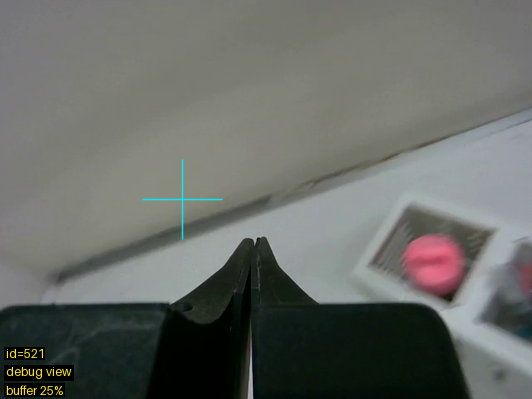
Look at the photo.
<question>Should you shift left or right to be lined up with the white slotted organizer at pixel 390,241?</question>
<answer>Right.</answer>
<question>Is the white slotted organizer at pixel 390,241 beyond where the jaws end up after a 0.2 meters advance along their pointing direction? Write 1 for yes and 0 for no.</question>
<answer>0</answer>
